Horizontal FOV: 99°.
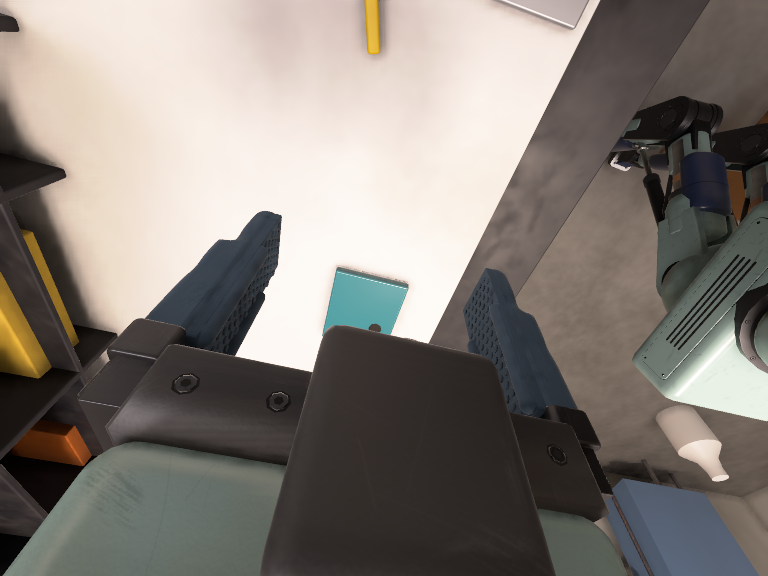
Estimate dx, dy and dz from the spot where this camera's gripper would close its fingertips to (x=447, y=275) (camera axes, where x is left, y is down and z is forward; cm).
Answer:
(-6.1, -0.1, 14.9)

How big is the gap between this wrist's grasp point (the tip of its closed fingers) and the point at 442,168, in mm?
130

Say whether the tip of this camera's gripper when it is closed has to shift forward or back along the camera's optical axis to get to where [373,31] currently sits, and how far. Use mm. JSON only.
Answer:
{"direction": "forward", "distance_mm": 38}

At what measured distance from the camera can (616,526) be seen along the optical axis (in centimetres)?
202.6

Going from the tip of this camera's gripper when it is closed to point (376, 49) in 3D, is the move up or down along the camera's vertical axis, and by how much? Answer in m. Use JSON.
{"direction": "up", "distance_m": 0.135}

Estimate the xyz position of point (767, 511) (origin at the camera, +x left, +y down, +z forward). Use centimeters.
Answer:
(-274.9, 160.2, 236.8)

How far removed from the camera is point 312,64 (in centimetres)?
21.4

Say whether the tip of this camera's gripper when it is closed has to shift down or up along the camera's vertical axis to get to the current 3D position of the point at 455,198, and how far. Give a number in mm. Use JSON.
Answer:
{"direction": "up", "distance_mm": 61}

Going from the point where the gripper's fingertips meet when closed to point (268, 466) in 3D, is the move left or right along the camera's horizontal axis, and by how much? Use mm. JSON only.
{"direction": "left", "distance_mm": 18}

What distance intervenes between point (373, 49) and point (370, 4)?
21 millimetres

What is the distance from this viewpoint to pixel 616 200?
3.926ft

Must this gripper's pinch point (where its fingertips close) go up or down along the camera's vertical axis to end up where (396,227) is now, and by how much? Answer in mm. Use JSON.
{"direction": "up", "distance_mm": 41}

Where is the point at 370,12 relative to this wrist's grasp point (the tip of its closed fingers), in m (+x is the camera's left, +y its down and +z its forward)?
(0.006, -0.149, 0.033)

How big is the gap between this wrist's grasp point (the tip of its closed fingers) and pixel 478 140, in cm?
14.2

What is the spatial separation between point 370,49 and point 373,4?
2.1 cm

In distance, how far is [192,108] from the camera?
233mm

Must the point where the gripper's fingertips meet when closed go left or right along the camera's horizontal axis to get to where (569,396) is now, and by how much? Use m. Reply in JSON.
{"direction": "right", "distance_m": 0.059}

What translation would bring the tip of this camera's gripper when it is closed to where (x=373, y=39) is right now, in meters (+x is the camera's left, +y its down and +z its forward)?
(0.005, -0.139, 0.040)

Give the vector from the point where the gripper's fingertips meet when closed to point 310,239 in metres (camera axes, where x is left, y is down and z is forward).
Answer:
(0.063, -0.032, 0.133)
